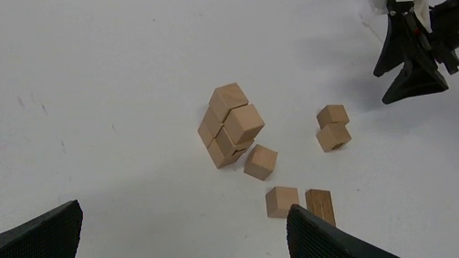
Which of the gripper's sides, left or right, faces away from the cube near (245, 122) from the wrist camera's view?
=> left
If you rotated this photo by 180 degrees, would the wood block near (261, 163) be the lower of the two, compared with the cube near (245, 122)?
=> no
